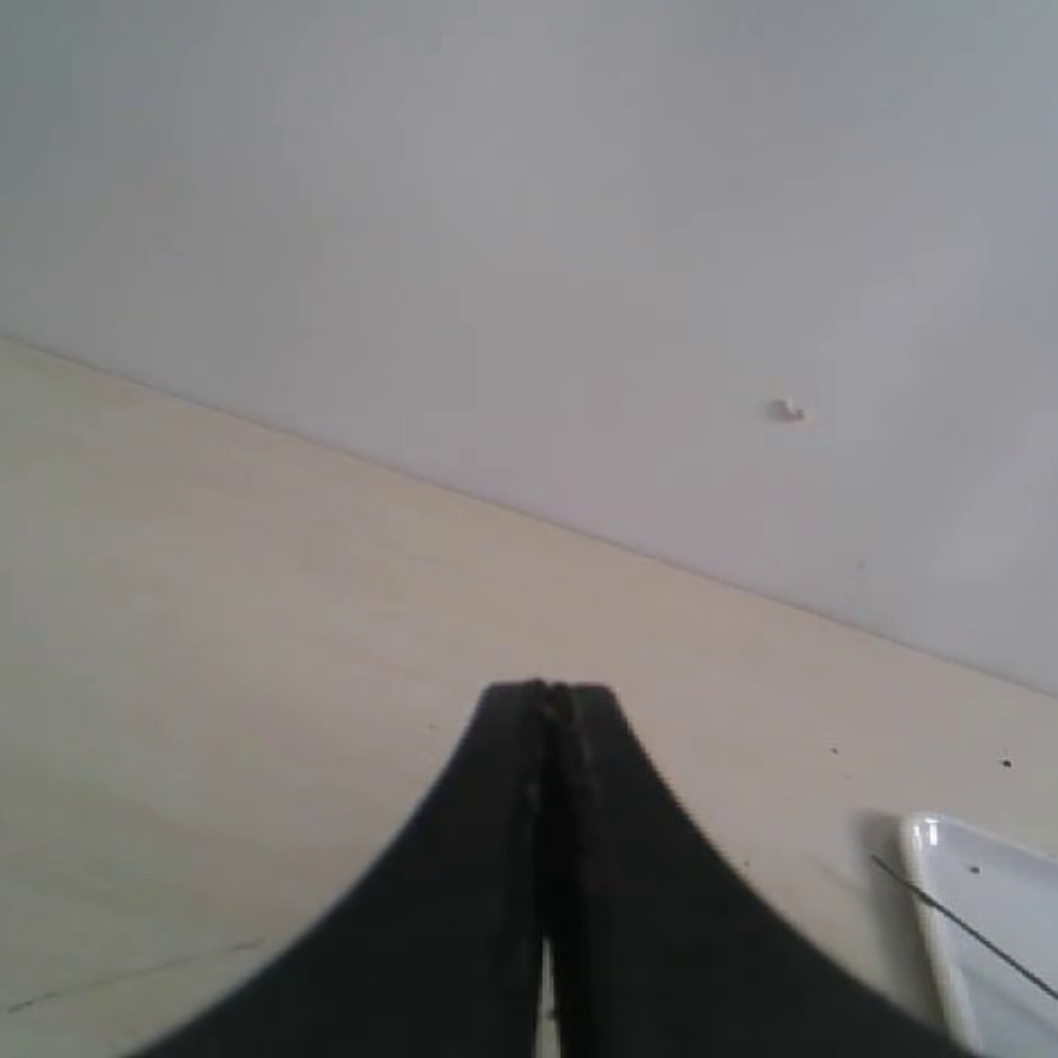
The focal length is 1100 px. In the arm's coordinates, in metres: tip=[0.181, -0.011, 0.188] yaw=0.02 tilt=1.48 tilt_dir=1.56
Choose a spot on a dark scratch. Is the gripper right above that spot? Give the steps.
Dark scratch: pixel (247, 944)
Spot straight below the gripper: below the image
Error right in the image ~ -0.024 m
Error up in the image ~ 0.159 m
Image right, in the arm's axes = (cos(yaw), sin(yaw)) = (cos(0.02), sin(0.02)) = (1.000, 0.020)
Image up, in the arm's axes = (-sin(yaw), cos(yaw)) = (-0.020, 1.000)
Move = error right * image right + error up * image up = -0.024 * (1.000, 0.020) + 0.159 * (-0.020, 1.000) = (-0.027, 0.159) m
Goal = tip + move = (0.181, -0.011) + (-0.027, 0.159) = (0.154, 0.148) m
Length of the move = sqrt((-0.027)**2 + 0.159**2) = 0.161 m
Lined up (within 0.02 m)? 0.161 >= 0.02, so no
